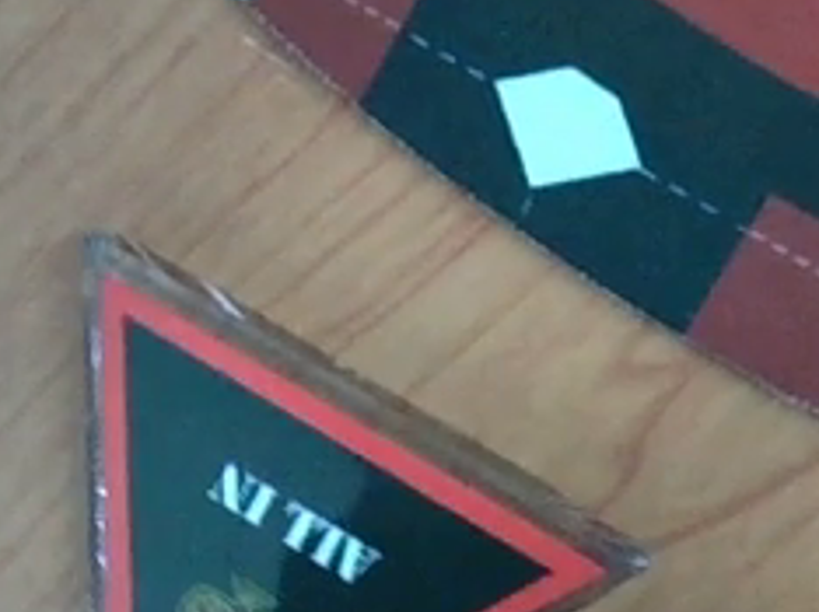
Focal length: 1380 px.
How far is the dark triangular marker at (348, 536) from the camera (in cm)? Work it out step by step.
True span ≈ 5.5 cm
Edge pixels: (92, 542), (610, 530)
Span in the image = √((610 - 92)² + (542 - 530)²) = 518 px
Depth = focal length × true span / span in the image = 1380 × 5.5 / 518 = 14.7 cm
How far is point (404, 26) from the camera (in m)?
0.143
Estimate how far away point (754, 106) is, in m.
0.138
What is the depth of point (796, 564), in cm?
14.2
